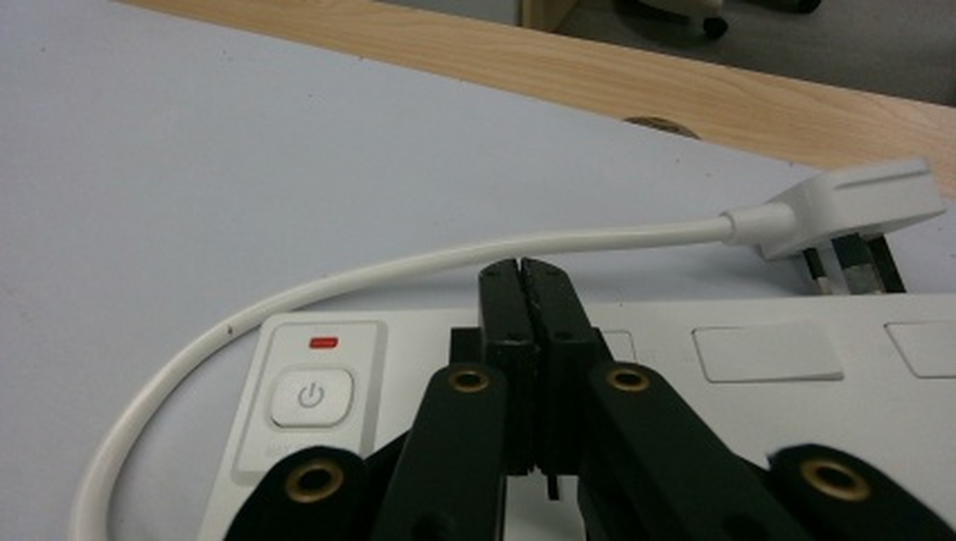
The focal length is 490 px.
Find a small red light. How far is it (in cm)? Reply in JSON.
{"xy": [323, 343], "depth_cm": 11.6}
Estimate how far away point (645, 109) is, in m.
0.246
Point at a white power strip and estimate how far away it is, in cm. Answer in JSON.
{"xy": [824, 370], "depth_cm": 10.6}
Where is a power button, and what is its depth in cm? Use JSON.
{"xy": [314, 388], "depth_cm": 11.0}
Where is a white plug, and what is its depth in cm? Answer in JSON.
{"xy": [866, 199], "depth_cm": 12.7}
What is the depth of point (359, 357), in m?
0.115
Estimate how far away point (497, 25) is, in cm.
30.7
